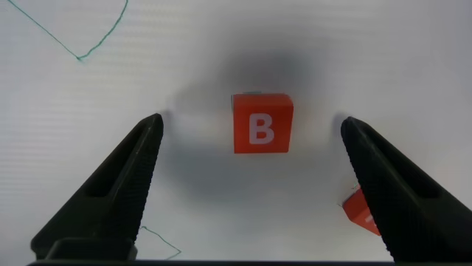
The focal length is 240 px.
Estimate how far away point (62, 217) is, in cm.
7.1
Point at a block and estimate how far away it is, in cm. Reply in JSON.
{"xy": [262, 111], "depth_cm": 11.5}
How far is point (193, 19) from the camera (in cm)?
11.2
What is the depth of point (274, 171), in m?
0.15
